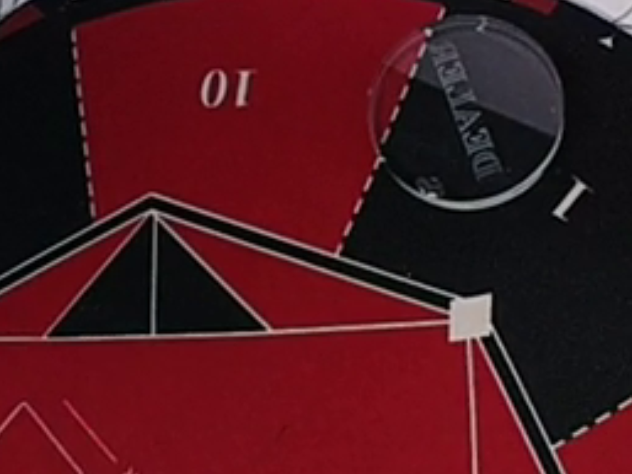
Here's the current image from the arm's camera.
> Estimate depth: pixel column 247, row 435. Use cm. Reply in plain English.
Measured from the camera, pixel column 247, row 435 is 25.1 centimetres away.
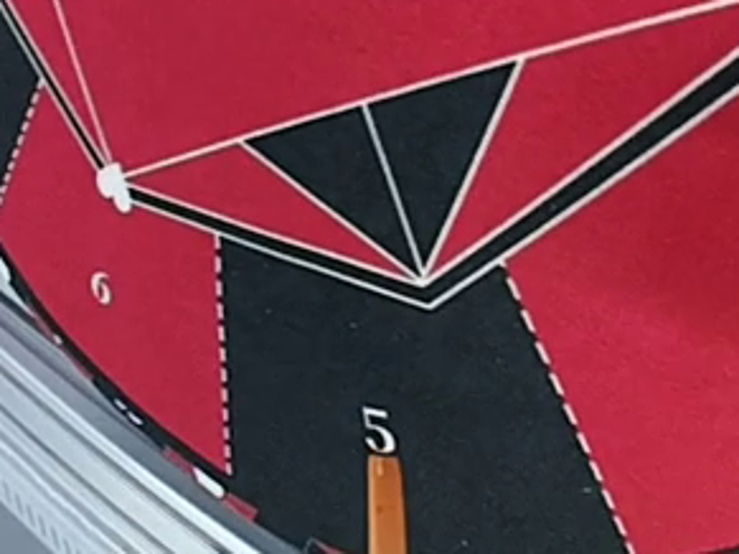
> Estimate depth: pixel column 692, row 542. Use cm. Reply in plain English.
Measured from the camera, pixel column 692, row 542 is 17.6 centimetres away.
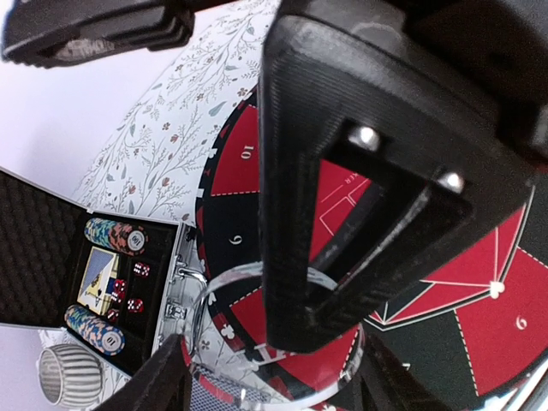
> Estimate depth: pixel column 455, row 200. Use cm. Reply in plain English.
Measured from the camera, pixel column 455, row 200 is 5.8 centimetres away.
